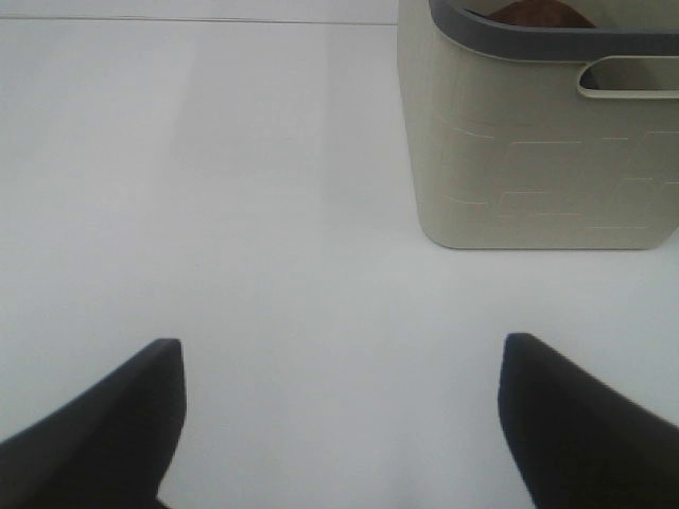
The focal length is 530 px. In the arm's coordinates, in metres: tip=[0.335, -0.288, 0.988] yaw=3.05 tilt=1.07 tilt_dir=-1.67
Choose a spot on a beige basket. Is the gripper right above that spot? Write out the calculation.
Beige basket: at (530, 159)
Where the gripper would land: below the image
Offset right in the image ≈ 0.135 m
Offset up in the image ≈ 0.214 m
Image right, in the arm's axes = (cos(yaw), sin(yaw)) = (cos(3.05), sin(3.05)) = (-0.996, 0.091)
Image up, in the arm's axes = (-sin(yaw), cos(yaw)) = (-0.091, -0.996)
Move = offset right × image right + offset up × image up = 0.135 × (-0.996, 0.091) + 0.214 × (-0.091, -0.996) = (-0.154, -0.201) m
Goal = tip + move = (0.335, -0.288) + (-0.154, -0.201) = (0.181, -0.489) m
Distance to move = √((-0.154)² + (-0.201)²) = 0.253 m
Lined up (within 0.02 m)? 0.253 ≥ 0.02, so no
